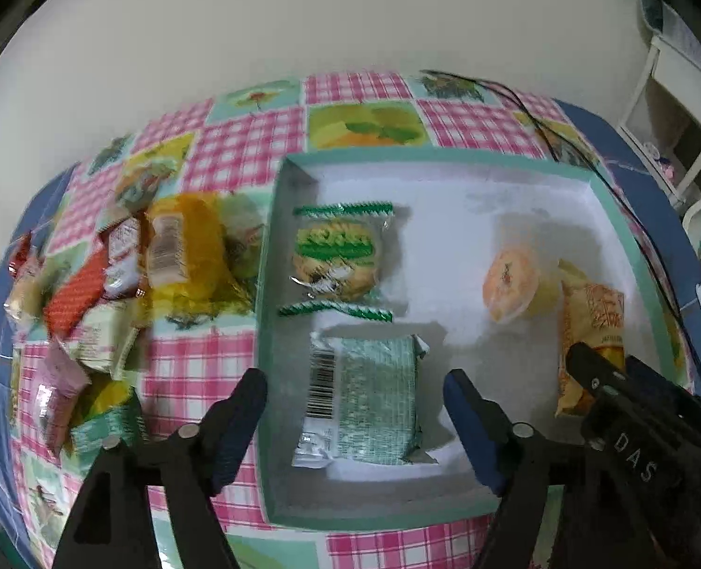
**I need to know: is the spot at (201, 323) over 2.9 inches from the camera? Return a boolean.**
true

**I need to know: is the spot at (123, 419) over 8 inches from the camera? Return a boolean.**
false

**I need to know: is the spot at (150, 166) over 20 inches from the camera? Return a boolean.**
false

**I need to know: is the spot at (341, 381) over 9 inches from the camera? Return a boolean.**
false

**I need to know: is the spot at (138, 281) over 9 inches from the camera? Return a boolean.**
false

**I need to know: is the spot at (470, 72) over 20 inches from the camera? Return a boolean.**
false

**How far off is the spot at (165, 149) from whoever took this picture in inches? Round it. Tell me briefly.**
Somewhere near 10 inches.

**How far is the spot at (470, 72) located from the spot at (341, 381) in inches? Round it. Answer in a sentence.**
It comes to 17 inches.

